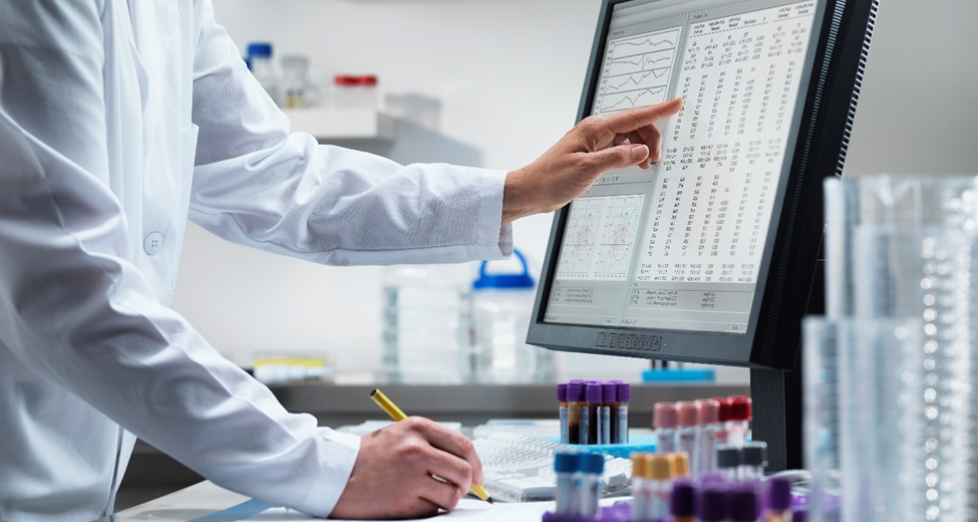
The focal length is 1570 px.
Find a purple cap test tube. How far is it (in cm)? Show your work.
Pixel: (574, 412)
Endpoints: (573, 443), (574, 381)
Size in pixels = √((574 − 573)² + (443 − 381)²) = 62 px
Physical size ≈ 6.8 cm
Depth = focal length × physical size ÷ size in pixels = 1570 × 6.8 ÷ 62 = 172.2 cm
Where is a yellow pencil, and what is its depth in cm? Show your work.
Pixel: (402, 416)
Endpoints: (372, 391), (494, 502)
Size in pixels = √((494 − 372)² + (502 − 391)²) = 165 px
Physical size ≈ 16.3 cm
Depth = focal length × physical size ÷ size in pixels = 1570 × 16.3 ÷ 165 = 155.1 cm
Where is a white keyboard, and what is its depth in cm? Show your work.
Pixel: (535, 468)
Endpoints: (482, 462), (627, 478)
Size in pixels = √((627 − 482)² + (478 − 462)²) = 146 px
Physical size ≈ 14.9 cm
Depth = focal length × physical size ÷ size in pixels = 1570 × 14.9 ÷ 146 = 160.2 cm
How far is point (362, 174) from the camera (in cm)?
186.8
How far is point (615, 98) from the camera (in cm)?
174.4
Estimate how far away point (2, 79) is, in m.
1.38
